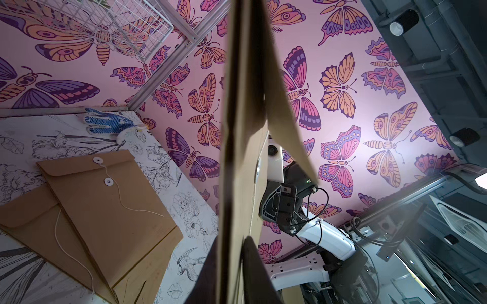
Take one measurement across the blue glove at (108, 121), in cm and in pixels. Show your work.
Real span ≈ 7.1 cm
Edges: (106, 133), (111, 113)
Apparent span = √((111 − 106)² + (133 − 113)²) = 21 px
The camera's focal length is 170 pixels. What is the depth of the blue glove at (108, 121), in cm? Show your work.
Depth = focal length × real span / apparent span = 170 × 7.1 / 21 = 57.5 cm
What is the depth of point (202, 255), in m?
0.598
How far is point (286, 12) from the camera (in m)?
0.641
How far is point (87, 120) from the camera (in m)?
0.523
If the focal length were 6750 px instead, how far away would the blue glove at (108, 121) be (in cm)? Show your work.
Depth = focal length × real span / apparent span = 6750 × 7.1 / 21 = 2282.1 cm
